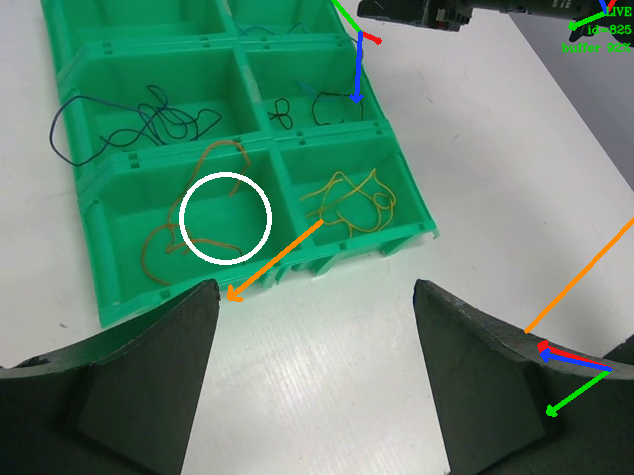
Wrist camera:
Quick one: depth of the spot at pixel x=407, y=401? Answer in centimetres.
Around 39.3 centimetres.
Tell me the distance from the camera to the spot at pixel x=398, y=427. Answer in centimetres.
Looks like 38.1 centimetres.
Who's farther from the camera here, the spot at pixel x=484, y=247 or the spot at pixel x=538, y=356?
That's the spot at pixel x=484, y=247.
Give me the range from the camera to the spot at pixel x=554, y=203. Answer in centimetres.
It's roughly 56.3 centimetres from the lens.
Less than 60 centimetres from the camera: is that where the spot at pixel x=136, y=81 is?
Yes.
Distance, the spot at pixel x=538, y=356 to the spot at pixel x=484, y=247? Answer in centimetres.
~45.3 centimetres
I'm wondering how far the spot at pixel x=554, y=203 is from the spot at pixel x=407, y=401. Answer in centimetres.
Roughly 37.6 centimetres.
